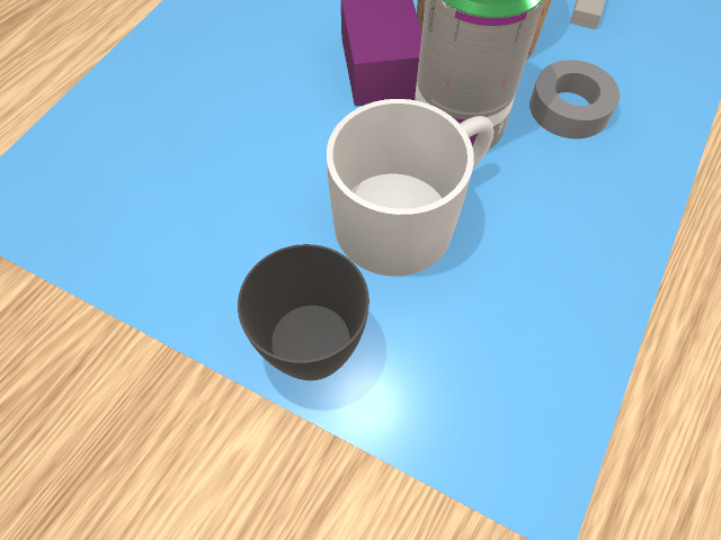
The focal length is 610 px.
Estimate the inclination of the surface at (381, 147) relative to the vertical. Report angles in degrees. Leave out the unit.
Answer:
2
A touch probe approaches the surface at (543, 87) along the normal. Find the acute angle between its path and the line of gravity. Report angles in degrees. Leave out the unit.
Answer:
1
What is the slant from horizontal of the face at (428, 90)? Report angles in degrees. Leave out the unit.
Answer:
90
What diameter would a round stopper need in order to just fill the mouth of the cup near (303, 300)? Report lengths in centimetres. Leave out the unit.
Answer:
6.3
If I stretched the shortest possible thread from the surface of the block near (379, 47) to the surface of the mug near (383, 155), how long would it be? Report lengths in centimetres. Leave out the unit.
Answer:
6.6
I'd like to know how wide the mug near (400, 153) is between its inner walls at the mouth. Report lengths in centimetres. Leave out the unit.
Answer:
7.4
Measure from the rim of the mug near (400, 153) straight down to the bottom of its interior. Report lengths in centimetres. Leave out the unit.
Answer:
6.4
